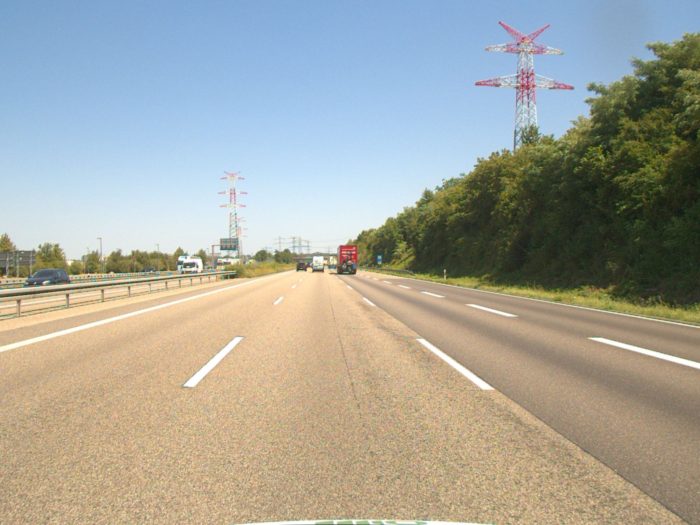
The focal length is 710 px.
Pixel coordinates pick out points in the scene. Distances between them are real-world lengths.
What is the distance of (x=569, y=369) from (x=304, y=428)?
5443 mm

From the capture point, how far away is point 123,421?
6.99 meters

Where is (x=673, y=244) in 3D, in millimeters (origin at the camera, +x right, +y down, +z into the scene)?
(13042, -683, 28809)

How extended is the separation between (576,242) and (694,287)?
592 inches

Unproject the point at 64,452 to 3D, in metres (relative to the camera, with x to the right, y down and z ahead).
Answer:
(-2.36, 1.50, 5.79)

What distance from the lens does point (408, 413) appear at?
7.52 meters

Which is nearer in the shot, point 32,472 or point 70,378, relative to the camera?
point 32,472

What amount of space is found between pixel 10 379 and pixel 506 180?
178 feet

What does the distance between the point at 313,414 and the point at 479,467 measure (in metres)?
2.32

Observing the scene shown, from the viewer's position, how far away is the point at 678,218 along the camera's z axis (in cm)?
2865

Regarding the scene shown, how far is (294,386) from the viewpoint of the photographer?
29.9 ft

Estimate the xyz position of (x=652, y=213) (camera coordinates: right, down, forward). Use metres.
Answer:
(13.65, -2.09, 32.19)

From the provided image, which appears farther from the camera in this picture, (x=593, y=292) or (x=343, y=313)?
(x=593, y=292)

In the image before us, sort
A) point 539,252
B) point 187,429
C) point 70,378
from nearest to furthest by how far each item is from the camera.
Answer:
point 187,429
point 70,378
point 539,252

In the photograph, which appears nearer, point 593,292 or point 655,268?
point 655,268

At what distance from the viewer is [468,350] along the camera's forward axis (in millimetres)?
12996

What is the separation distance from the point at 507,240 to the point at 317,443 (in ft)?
160

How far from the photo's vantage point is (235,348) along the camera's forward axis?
13.0m

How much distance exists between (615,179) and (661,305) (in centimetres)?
1191

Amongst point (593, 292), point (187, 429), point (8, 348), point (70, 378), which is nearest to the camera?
point (187, 429)

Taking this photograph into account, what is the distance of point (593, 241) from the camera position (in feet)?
128

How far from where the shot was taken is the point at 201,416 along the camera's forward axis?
23.7ft

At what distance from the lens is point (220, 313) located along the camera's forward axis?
22257 millimetres
